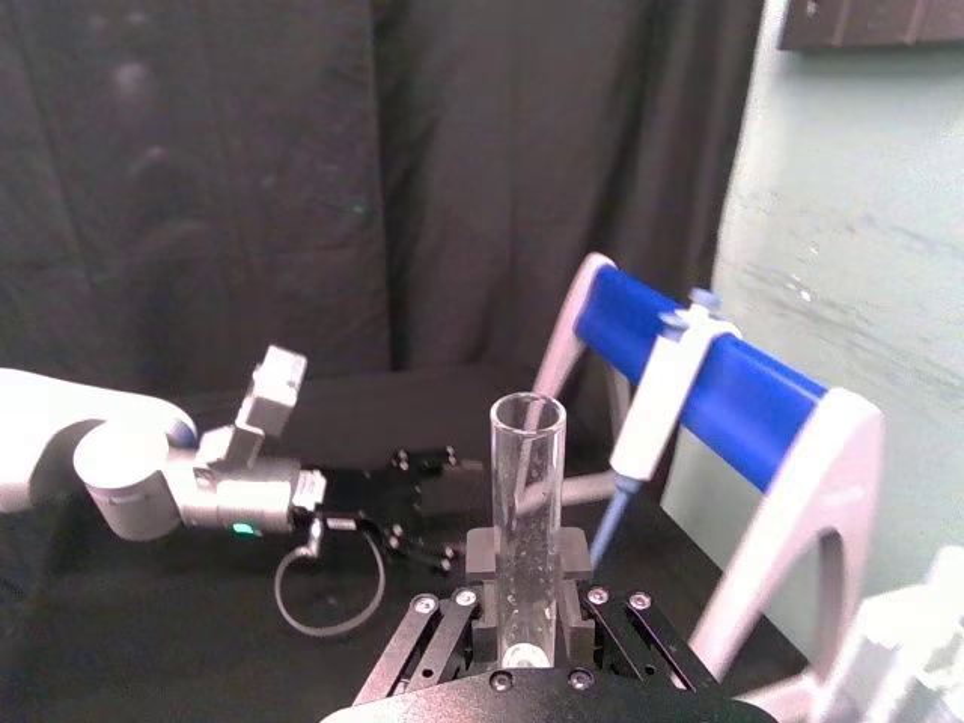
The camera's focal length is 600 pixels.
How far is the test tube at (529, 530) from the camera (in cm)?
13.6
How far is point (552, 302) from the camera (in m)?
0.924
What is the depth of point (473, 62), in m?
0.741
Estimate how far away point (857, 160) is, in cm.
68.8
